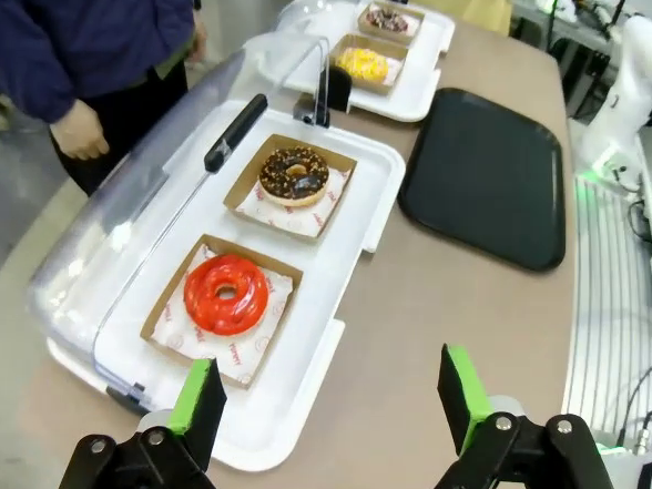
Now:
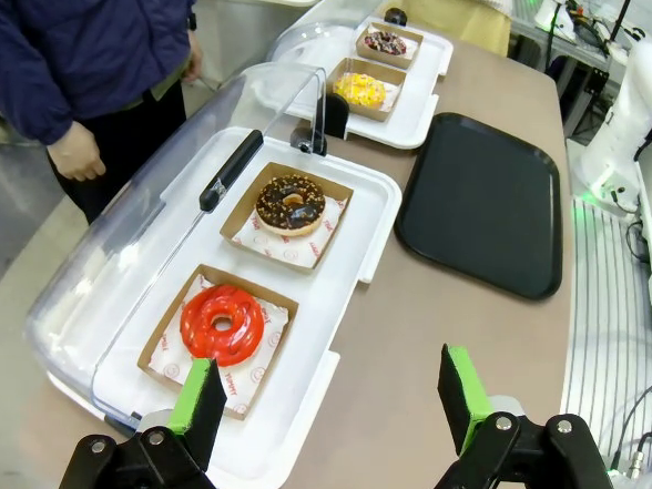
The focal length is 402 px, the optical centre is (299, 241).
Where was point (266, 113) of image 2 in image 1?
[268, 86]
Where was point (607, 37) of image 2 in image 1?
[608, 21]
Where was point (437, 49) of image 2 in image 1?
[439, 27]
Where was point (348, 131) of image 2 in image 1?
[351, 104]
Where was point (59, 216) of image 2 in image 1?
[61, 200]
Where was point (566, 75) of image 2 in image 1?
[567, 58]
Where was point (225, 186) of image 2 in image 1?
[230, 147]
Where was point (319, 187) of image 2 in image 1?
[323, 158]
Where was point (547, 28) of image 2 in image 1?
[548, 10]
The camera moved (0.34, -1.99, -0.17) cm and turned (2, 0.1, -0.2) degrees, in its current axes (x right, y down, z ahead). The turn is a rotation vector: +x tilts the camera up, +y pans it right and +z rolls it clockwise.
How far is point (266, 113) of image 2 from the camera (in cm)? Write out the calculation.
Same point in image 1: (268, 86)
Lens distortion: too large to triangulate
Depth by eye ≈ 40.9 cm
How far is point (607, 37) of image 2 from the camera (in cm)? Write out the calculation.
Same point in image 1: (608, 21)
Lens distortion: too large to triangulate
Depth by eye ≈ 113.9 cm
